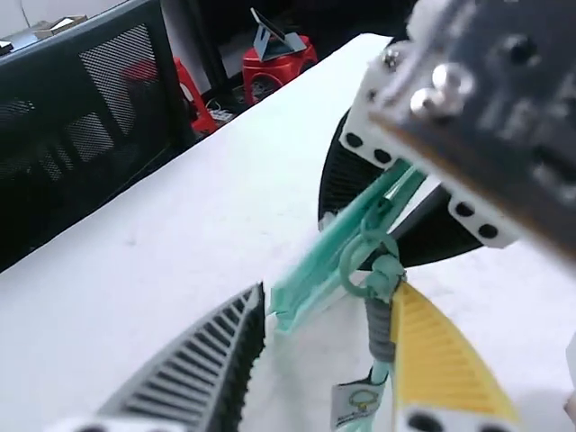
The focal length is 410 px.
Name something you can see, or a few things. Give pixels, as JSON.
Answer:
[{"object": "black mesh chair", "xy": [98, 117]}, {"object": "red stool", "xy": [274, 58]}, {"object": "pouch", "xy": [310, 280]}]

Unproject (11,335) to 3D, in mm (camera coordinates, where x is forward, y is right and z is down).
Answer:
(390, -266, 116)

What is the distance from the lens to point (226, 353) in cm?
9.8

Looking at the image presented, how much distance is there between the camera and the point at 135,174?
2.286 feet

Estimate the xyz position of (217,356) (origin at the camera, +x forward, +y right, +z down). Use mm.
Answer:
(96, -17, 33)

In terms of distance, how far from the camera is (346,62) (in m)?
0.703

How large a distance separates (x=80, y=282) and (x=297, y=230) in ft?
0.765

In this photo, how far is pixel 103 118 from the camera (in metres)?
0.596

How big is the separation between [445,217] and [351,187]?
0.038m

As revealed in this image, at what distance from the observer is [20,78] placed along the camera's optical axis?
0.464 m

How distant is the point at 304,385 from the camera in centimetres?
28.5

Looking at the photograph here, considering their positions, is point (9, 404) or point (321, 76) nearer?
point (9, 404)

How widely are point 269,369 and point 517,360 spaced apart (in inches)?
6.57

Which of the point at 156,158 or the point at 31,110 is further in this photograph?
the point at 156,158

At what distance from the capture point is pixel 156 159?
723 millimetres

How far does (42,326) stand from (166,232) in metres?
0.146

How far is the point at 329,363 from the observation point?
0.293 metres

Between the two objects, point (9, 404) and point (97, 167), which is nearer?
point (9, 404)
